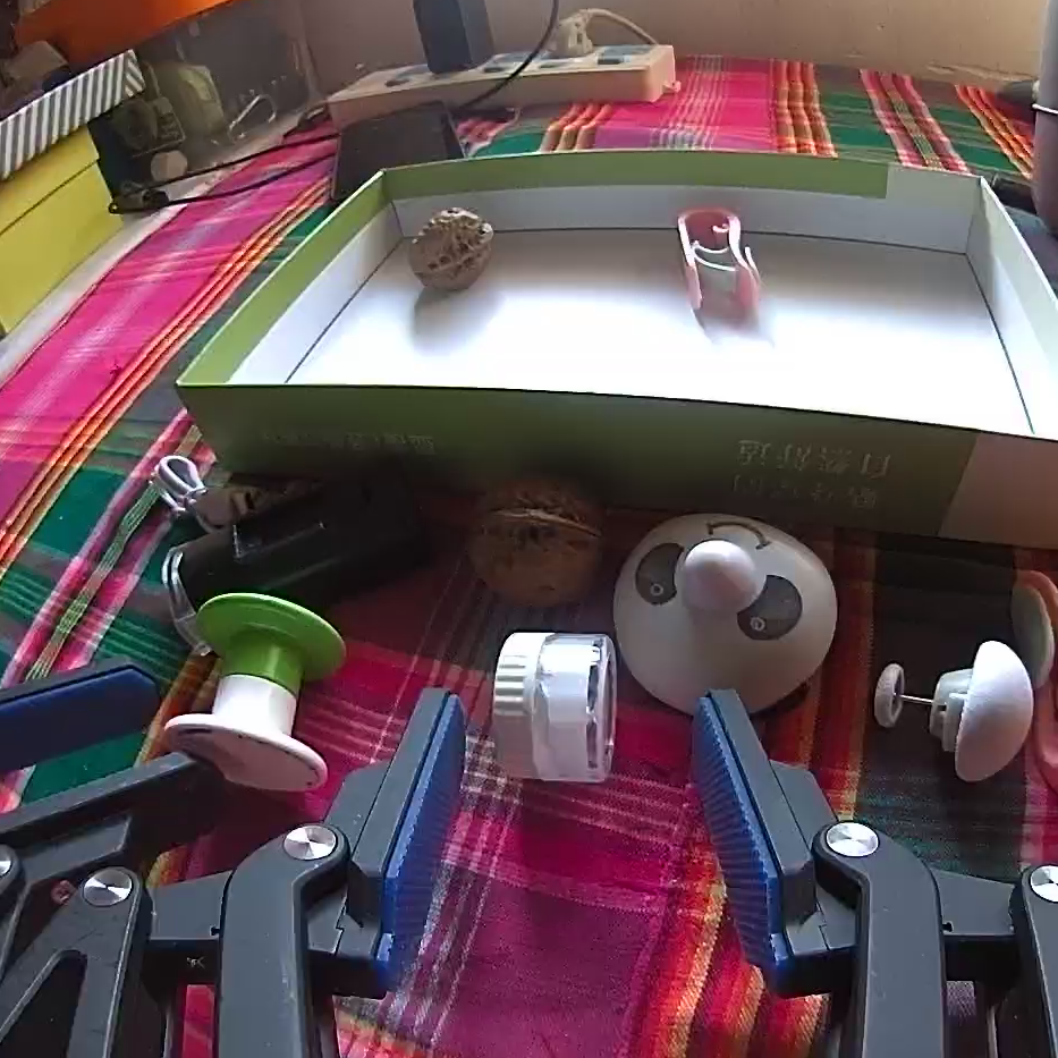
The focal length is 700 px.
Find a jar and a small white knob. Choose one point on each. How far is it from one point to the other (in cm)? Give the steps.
Jar: pixel (556, 705), depth ~ 11.3 cm
Small white knob: pixel (975, 709), depth ~ 10.4 cm
Difference across the image ~ 7.3 cm
Depth difference = 11.3 - 10.4 = 0.9 cm
Distance = sqrt(difference across the image**2 + depth difference**2) = sqrt(7.3**2 + 0.9**2) = 7.4 cm
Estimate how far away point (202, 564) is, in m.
0.15
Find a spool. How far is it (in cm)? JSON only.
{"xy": [255, 703], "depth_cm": 12.1}
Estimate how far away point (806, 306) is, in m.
0.21
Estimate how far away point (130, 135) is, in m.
0.46
